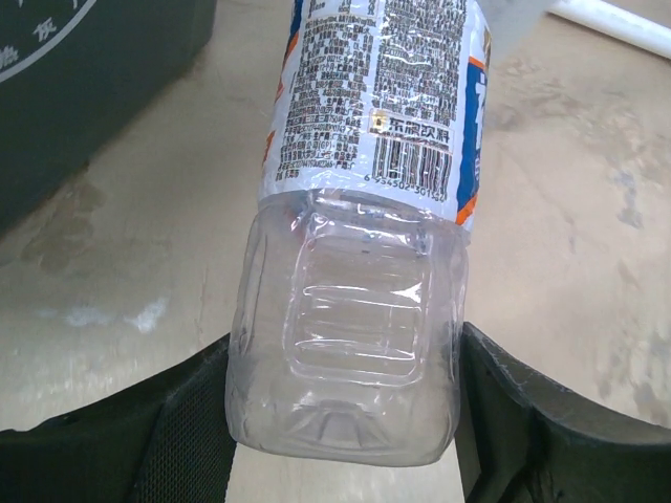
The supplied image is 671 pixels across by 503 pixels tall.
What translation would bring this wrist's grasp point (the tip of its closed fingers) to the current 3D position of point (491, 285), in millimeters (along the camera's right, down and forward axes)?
(120, 2, 208)

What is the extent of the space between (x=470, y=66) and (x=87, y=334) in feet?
0.853

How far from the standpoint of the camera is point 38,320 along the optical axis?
0.275 m

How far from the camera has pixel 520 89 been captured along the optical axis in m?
0.404

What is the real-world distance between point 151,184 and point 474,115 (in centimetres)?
23.9

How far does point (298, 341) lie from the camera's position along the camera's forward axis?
0.111 m

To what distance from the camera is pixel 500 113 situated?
15.47 inches

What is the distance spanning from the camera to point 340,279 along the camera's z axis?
0.114 m

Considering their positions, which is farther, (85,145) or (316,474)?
(316,474)

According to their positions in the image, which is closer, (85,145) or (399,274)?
(399,274)

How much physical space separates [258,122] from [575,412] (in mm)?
303

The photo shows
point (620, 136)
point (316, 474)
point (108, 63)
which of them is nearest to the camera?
point (108, 63)

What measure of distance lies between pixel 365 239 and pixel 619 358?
370 millimetres

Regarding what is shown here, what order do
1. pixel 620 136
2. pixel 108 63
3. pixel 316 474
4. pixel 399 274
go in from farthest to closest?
1. pixel 620 136
2. pixel 316 474
3. pixel 108 63
4. pixel 399 274

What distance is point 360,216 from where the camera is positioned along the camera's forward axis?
114 mm

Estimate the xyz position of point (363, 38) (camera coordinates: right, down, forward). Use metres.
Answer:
(0.008, -0.058, 0.122)

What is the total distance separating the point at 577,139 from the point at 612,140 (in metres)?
0.046

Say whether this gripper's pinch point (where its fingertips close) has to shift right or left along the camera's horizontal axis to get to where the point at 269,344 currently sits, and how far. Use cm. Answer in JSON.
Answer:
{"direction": "left", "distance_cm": 2.3}

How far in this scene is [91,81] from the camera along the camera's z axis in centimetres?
22.5

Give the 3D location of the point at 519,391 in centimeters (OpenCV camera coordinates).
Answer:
(3.4, 2.6, 8.1)

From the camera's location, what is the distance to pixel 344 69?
12.1 centimetres

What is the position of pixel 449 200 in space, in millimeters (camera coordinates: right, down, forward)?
(31, -14, 120)

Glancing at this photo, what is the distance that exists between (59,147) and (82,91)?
0.038 metres

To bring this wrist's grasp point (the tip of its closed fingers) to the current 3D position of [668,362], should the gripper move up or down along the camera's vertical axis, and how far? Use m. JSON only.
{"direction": "down", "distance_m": 0.078}

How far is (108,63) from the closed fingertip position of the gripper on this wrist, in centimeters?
18.1

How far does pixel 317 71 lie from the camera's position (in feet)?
0.402
